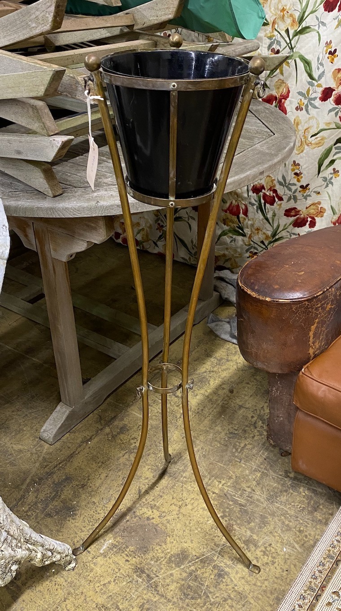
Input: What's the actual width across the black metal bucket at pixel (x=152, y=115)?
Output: 0.9 ft
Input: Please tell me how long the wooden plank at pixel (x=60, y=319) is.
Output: 1.5 ft
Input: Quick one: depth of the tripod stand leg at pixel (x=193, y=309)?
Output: 5.3 ft
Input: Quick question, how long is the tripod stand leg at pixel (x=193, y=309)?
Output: 3.1 ft
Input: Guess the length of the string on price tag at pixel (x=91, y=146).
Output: 0.6 ft
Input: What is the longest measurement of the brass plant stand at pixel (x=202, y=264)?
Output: 3.3 ft
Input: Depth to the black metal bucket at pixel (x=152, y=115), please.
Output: 4.4 ft
